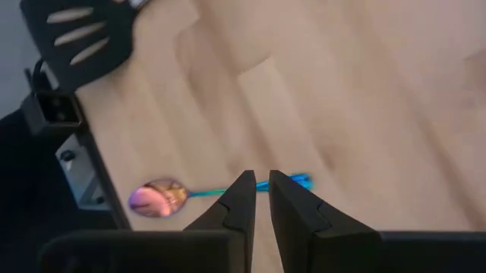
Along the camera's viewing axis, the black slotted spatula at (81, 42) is 28 centimeters out.
